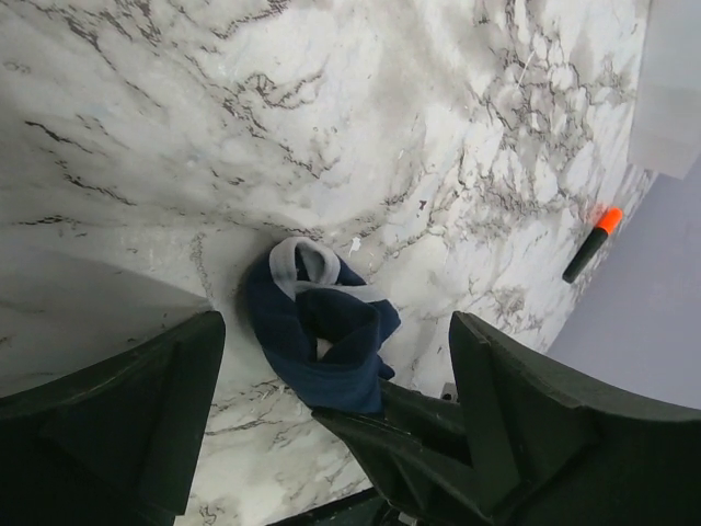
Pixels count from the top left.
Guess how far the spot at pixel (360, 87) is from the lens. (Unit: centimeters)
15.1 cm
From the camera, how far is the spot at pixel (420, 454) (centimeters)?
17.7 cm
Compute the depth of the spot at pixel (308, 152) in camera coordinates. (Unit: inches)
5.8 in
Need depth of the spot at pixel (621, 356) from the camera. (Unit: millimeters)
674 mm
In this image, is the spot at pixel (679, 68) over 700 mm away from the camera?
nope
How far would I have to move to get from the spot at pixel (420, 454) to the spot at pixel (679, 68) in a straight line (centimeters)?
37.8 cm
